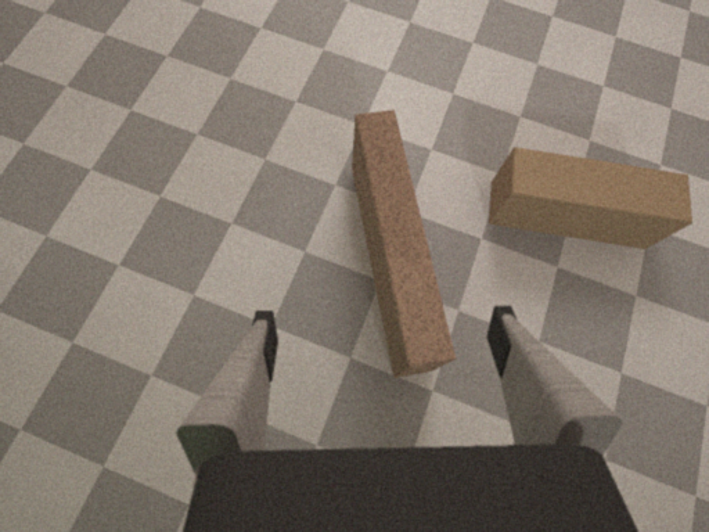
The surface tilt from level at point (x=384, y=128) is 0 degrees.
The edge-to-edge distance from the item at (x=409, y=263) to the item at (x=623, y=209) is 0.06 m.
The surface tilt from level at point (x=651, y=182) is 0 degrees.
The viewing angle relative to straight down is 19 degrees.
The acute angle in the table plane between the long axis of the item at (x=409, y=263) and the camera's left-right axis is 80 degrees.
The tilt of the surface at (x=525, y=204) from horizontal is 90 degrees.
